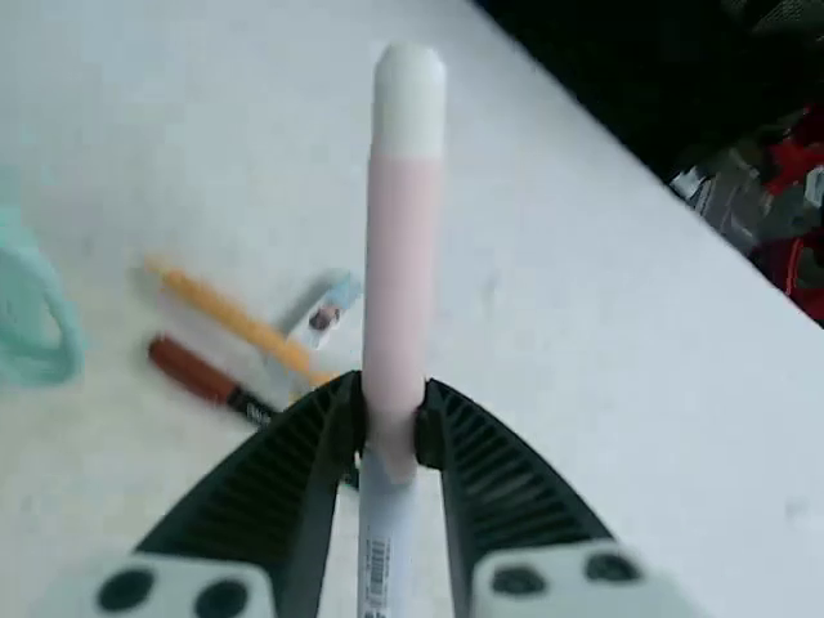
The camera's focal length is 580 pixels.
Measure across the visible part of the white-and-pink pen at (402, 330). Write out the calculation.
Real size ≈ 1.3 cm
Endpoints: (364, 329), (426, 332)
Apparent size = √((426 − 364)² + (332 − 329)²) = 62 px
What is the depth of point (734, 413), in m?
0.401
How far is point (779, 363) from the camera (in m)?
0.436
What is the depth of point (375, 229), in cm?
11.4
